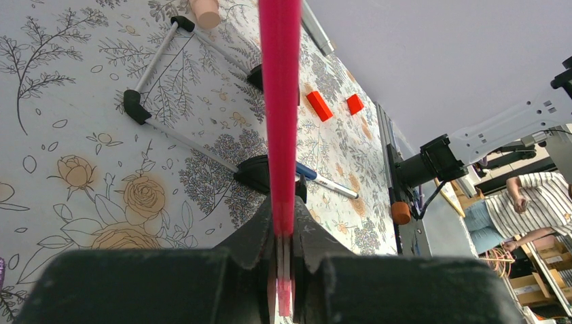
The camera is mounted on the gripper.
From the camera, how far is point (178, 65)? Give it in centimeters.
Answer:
Estimated at 26.9 cm.
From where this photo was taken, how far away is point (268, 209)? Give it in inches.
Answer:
Maybe 4.7 in.
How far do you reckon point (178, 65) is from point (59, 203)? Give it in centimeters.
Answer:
It comes to 16.5 cm.
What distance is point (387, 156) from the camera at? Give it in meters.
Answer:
About 0.666 m.
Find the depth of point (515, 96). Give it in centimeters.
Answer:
About 81.6 cm.
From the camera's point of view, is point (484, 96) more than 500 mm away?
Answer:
Yes
